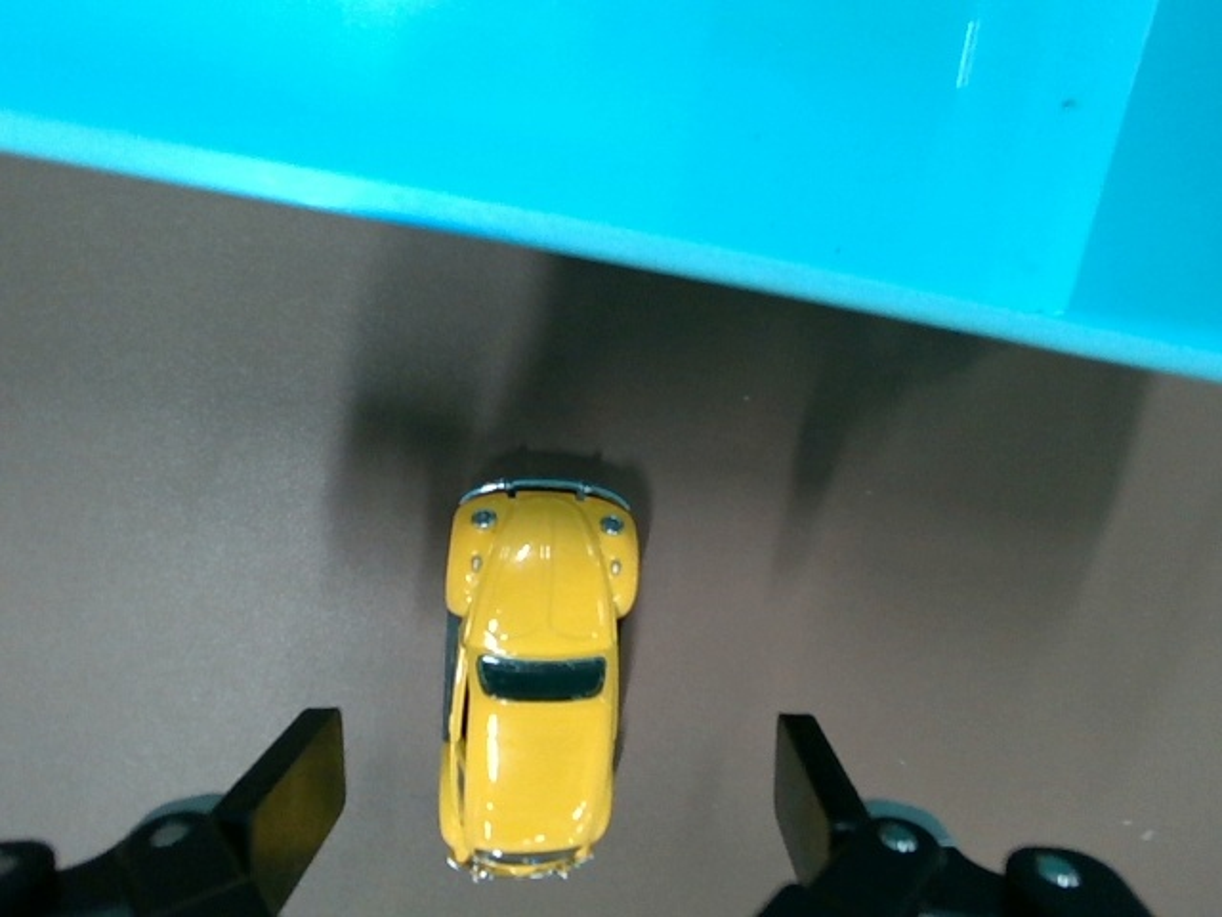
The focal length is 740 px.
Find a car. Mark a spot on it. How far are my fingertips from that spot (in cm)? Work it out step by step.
Where the fingertips would meet: at (567, 730), depth: about 16.4 cm
Car: at (537, 669), depth: about 18.0 cm
Forward = object depth - fingertip depth = 18.0 - 16.4 = 1.6 cm
Right of the fingertips: about -0.8 cm
Down from the fingertips: about -0.9 cm
Distance = sqrt(forward^2 + right^2 + down^2) = sqrt(1.6^2 + (-0.8)^2 + (-0.9)^2) = 2.0 cm
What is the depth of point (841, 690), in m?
0.228
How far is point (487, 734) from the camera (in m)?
0.178
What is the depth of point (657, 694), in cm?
22.0
